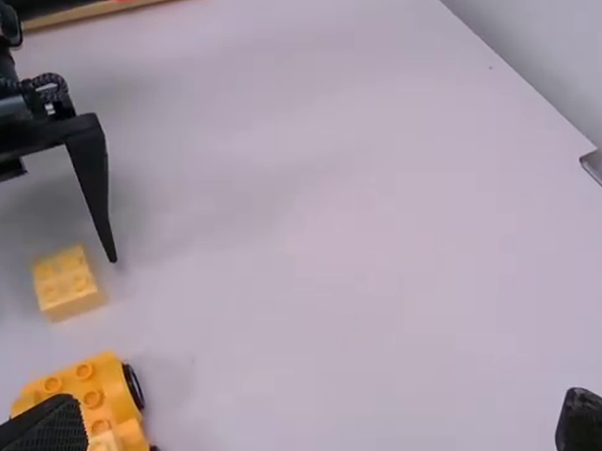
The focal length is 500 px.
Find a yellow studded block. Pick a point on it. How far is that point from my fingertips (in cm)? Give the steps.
Where the fingertips would meet: pixel (320, 420), depth: about 9.5 cm
Yellow studded block: pixel (67, 290), depth: about 29.0 cm
Ahead = object depth - fingertip depth = 29.0 - 9.5 = 19.5 cm
Right of the fingertips: about -14.7 cm
Down from the fingertips: about -0.4 cm
Straight-line distance = sqrt(ahead^2 + right^2 + down^2) = sqrt(19.5^2 + (-14.7)^2 + (-0.4)^2) = 24.4 cm
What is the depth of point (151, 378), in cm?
28.7
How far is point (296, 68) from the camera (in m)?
0.445
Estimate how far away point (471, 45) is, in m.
0.493
